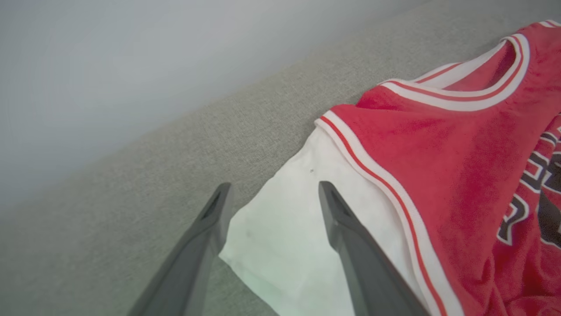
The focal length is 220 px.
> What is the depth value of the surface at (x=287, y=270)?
15cm
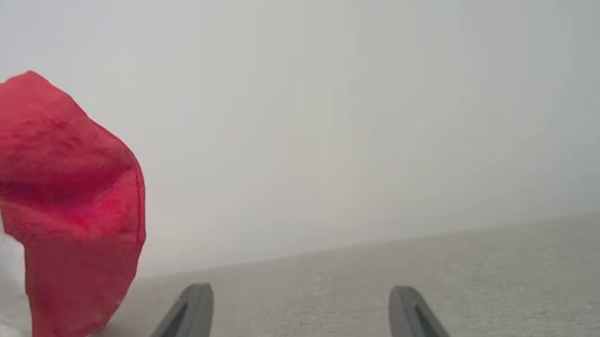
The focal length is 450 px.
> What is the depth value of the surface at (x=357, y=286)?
32cm
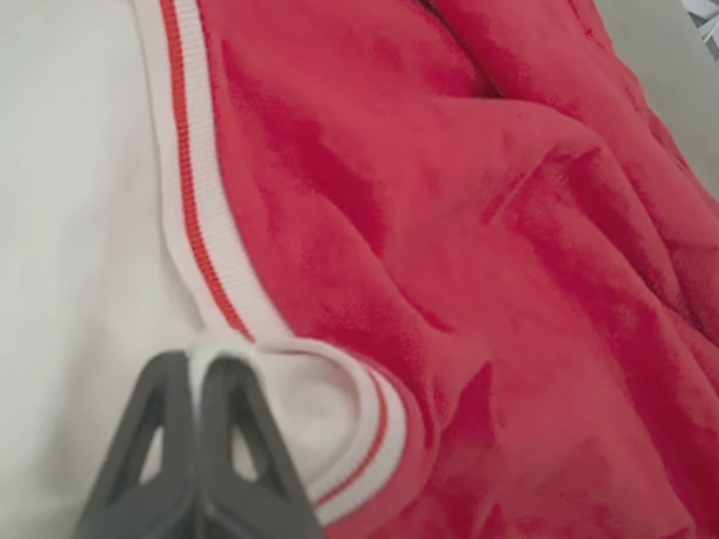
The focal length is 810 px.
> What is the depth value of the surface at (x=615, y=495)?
21cm
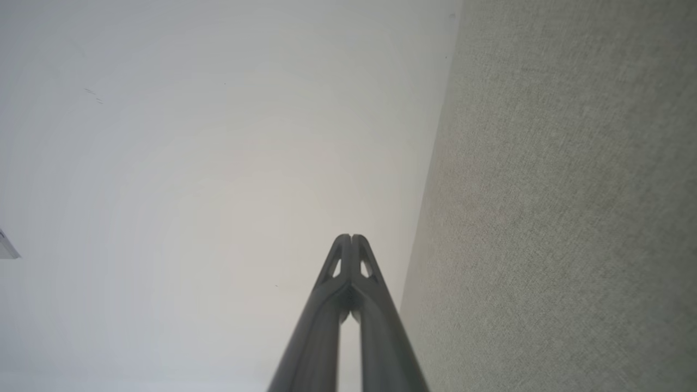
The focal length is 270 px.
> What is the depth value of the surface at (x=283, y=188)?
61cm
